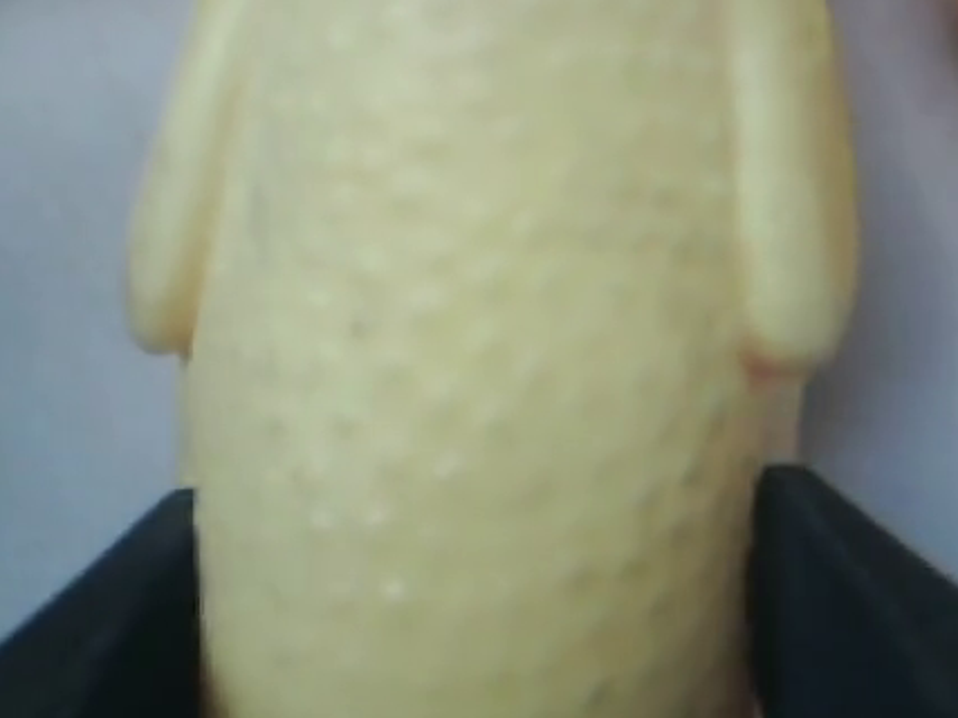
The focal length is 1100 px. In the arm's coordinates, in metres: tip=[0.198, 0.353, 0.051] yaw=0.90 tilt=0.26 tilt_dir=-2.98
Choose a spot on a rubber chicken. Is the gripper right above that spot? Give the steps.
Rubber chicken: at (492, 236)
Spot straight below the gripper: (491, 574)
Error right in the image: about 0.003 m
Error up in the image: about 0.039 m
Image right, in the arm's axes = (cos(yaw), sin(yaw)) = (cos(0.90), sin(0.90)) = (0.622, 0.783)
Image up, in the arm's axes = (-sin(yaw), cos(yaw)) = (-0.783, 0.622)
Move = error right * image right + error up * image up = 0.003 * (0.622, 0.783) + 0.039 * (-0.783, 0.622) = (-0.029, 0.027) m
Target = tip + move = (0.198, 0.353) + (-0.029, 0.027) = (0.169, 0.380) m
Distance to move = sqrt((-0.029)^2 + 0.027^2) = 0.040 m
Lined up (within 0.02 m)? 0.040 >= 0.02, so no
